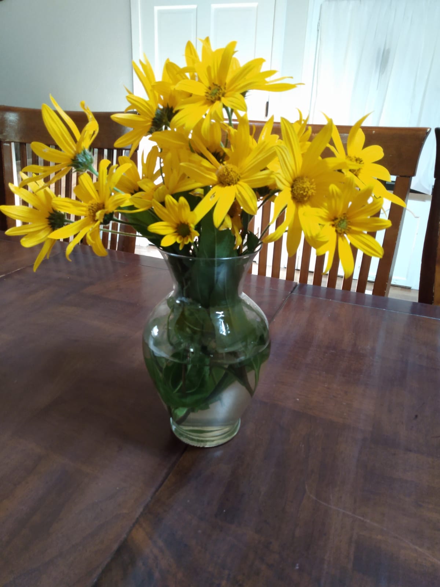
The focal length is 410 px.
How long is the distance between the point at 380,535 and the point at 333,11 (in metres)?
2.36

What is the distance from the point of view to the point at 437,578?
1.03 ft

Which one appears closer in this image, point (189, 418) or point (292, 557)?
point (292, 557)

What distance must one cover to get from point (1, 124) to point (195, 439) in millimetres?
1198

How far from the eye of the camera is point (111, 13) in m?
2.43

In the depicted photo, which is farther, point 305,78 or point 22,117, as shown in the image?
point 305,78

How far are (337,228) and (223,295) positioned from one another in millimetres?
129

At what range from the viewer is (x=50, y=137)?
1228mm

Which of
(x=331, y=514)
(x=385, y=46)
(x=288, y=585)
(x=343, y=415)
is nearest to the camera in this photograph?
(x=288, y=585)

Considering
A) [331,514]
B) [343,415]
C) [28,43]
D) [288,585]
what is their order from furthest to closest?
[28,43], [343,415], [331,514], [288,585]

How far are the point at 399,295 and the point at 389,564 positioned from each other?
2.24m

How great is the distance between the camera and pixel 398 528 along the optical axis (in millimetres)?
352

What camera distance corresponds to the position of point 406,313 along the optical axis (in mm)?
719

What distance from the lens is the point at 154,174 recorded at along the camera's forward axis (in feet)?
1.21

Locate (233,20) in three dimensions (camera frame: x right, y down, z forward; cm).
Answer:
(7, -146, 219)

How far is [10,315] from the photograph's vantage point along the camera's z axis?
2.19 ft

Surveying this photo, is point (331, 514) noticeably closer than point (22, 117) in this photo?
Yes

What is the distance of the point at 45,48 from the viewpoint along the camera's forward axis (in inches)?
105

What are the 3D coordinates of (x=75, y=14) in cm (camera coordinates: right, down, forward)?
(-90, -173, 254)

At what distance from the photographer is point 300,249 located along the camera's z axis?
81.5 inches

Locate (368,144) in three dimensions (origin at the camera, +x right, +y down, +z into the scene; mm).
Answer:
(316, -316, 869)

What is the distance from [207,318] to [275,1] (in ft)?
7.54

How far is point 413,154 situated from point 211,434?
756 millimetres
